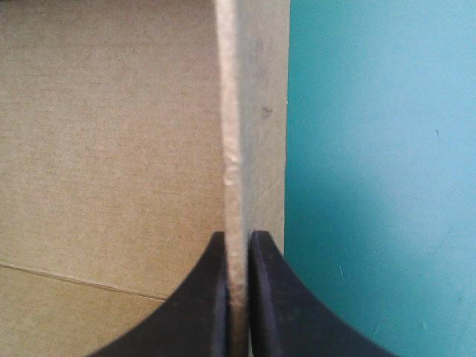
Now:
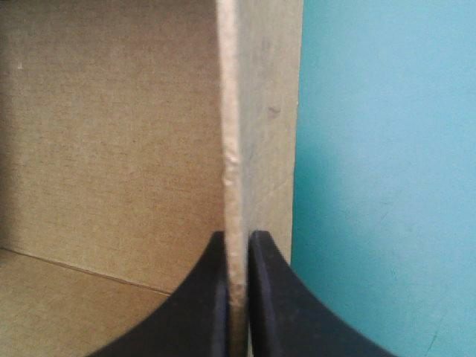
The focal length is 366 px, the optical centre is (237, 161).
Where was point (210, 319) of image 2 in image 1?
on the gripper
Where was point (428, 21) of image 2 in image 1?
[375, 56]
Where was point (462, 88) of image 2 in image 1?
[402, 113]
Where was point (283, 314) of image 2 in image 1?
on the gripper
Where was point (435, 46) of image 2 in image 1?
[380, 77]
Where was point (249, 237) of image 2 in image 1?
on the gripper
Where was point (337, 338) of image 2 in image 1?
on the gripper
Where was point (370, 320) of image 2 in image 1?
hidden
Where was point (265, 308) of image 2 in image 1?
on the gripper
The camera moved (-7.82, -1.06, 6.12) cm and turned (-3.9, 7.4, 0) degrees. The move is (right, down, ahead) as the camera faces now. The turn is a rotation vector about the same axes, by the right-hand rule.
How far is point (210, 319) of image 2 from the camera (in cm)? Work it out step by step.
In image 1: it moves with the camera, so can't triangulate
Depth by eye ≈ 7.1 cm
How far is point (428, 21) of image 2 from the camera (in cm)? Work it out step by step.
In image 1: (375, 56)
Lens distortion: small
Without the rotation = (375, 56) rotated by (3.9, -7.4, 0) degrees = (326, 33)
Parallax in x = 326 - 428 = -102 px
Pixels from centre = 326 - 237 = 89 px
Depth = (focal length * move right - pixels from centre * move ahead) / parallax = (366 * (-7.82) - 89 * 6.12) / (-102) = (-2862.12 - 544.68) / (-102) = -3406.8 / (-102) = 33.4 cm
